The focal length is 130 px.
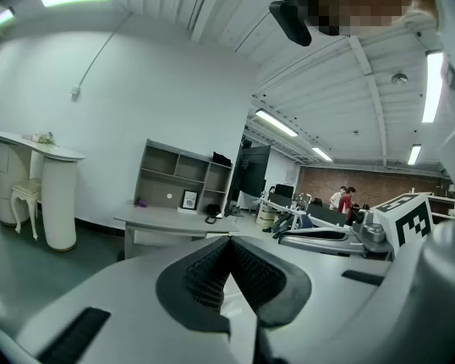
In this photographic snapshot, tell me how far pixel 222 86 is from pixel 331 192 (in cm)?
562.3

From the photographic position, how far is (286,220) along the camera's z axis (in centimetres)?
334.1

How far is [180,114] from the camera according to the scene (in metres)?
1.155

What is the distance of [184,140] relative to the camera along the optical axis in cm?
122.1

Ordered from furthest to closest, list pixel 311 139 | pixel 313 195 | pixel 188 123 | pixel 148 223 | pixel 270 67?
pixel 313 195 > pixel 311 139 > pixel 270 67 > pixel 188 123 > pixel 148 223

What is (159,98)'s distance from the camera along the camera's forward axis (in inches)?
40.71

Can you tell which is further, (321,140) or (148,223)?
(321,140)

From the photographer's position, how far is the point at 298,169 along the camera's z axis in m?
5.369

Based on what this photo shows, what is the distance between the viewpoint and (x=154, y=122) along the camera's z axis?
42.00 inches

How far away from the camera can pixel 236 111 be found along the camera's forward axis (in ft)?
4.640

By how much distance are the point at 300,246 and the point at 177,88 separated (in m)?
1.535

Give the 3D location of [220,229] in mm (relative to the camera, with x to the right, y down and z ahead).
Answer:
(-63, 409, 1063)

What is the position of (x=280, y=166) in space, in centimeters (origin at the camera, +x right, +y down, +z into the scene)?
(217.5, -62.0, 489.6)

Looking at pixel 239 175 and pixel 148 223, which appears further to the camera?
pixel 239 175

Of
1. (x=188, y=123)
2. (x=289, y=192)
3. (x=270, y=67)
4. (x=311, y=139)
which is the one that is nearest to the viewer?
(x=188, y=123)

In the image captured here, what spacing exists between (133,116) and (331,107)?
3136 millimetres

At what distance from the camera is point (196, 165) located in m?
1.306

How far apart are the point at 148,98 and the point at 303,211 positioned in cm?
341.5

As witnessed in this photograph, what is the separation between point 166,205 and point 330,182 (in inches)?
235.06

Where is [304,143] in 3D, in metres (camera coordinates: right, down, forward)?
(2.610, -1.276, 3.771)

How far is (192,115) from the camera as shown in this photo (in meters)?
1.207

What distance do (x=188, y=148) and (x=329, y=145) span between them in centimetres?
440.1

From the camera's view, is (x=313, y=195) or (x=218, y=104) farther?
(x=313, y=195)
